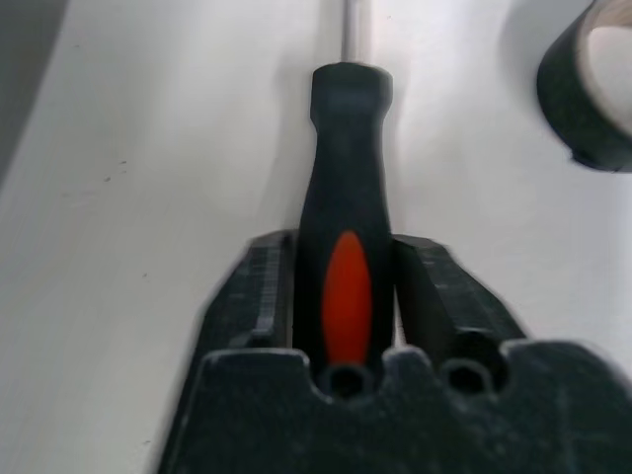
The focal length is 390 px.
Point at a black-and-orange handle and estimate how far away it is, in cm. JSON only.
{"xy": [343, 280], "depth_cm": 9.1}
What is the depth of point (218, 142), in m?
0.104
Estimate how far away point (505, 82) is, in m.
0.115
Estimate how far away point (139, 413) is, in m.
0.090
